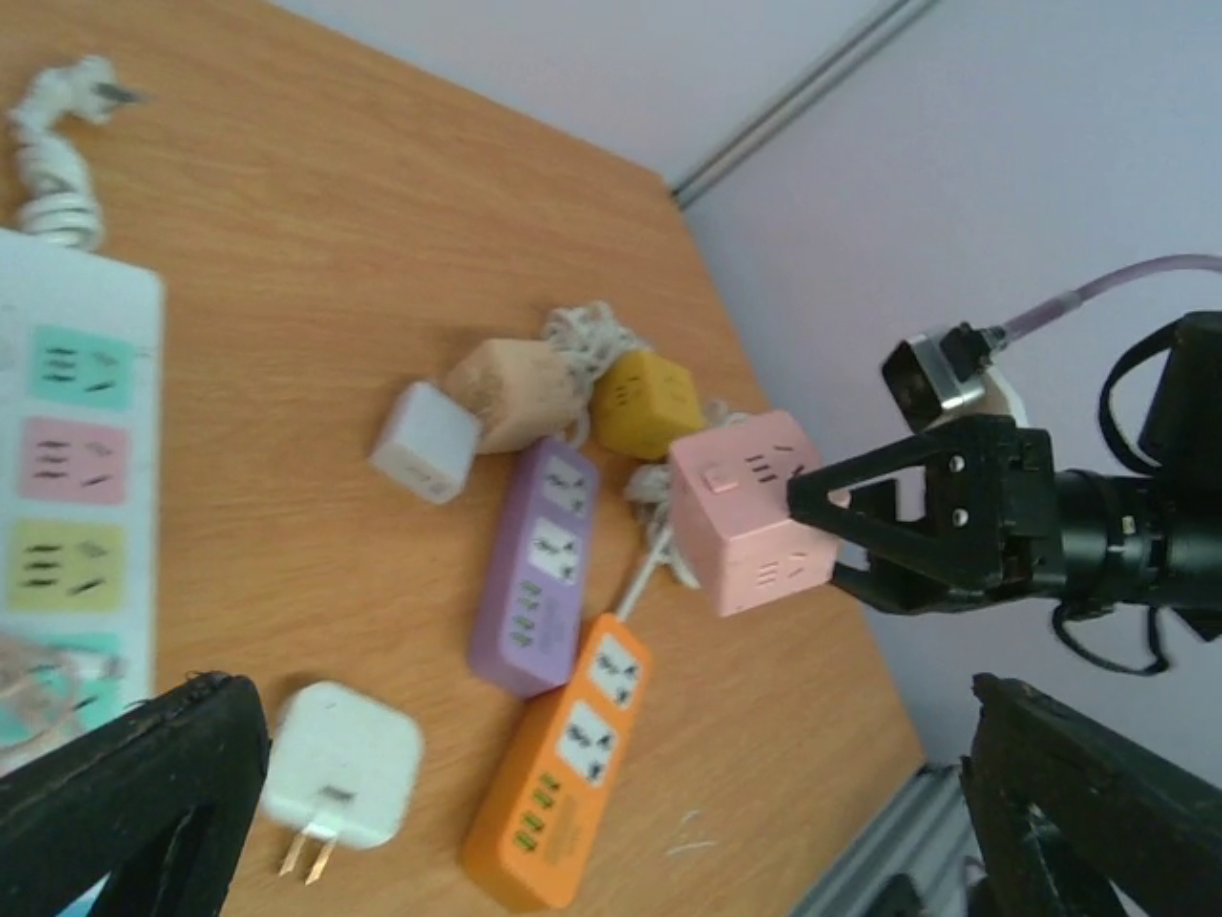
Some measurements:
If a strip of tape covers one side edge of the picture far enough to hide the metal prong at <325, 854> but not the yellow cube socket at <646, 402>, which edge is it on: left or right?
A: left B: right
A
In the camera's image, would moving the metal prong straight to the left head it toward the white power strip?
A: no B: yes
B
If a cursor that belongs on the white power strip sat on the white cube adapter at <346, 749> instead, which way would it be off, right or left?
A: left B: right
B
If the white cube adapter slid sideways at a constant speed, which way, right or left, would get it out of the photo sooner?
A: right B: left
B
If you index the photo as a matrix with rows counted from the top, does the white cube adapter sit in an earlier row than the white cube socket at <430, 434>?
A: yes B: no
B
Using the usual image convention with the origin at the top-left corner, which has a smaller row index: the metal prong or the white cube socket at <430, 434>?
A: the metal prong B: the white cube socket
B
